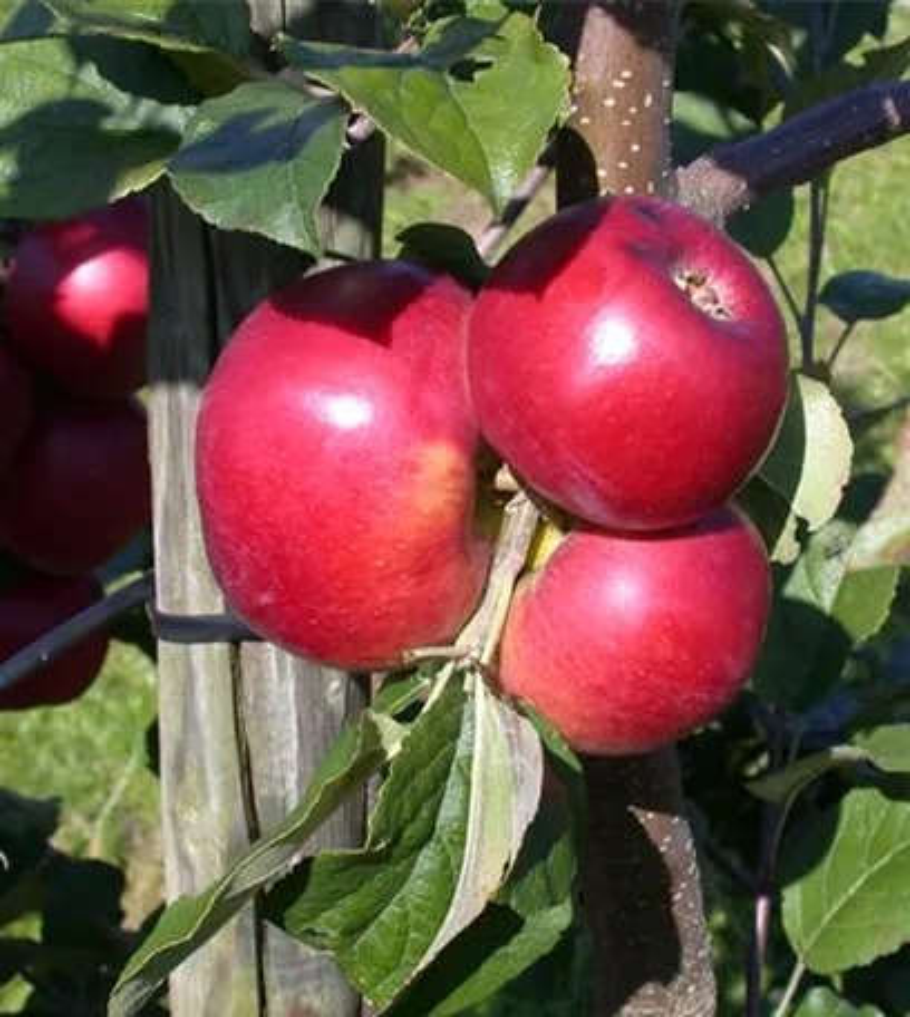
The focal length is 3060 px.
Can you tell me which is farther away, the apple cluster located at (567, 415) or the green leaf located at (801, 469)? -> the green leaf
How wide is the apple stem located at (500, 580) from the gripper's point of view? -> 0.5 centimeters
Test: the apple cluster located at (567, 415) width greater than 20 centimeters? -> no
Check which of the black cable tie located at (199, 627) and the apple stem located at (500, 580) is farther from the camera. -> the black cable tie
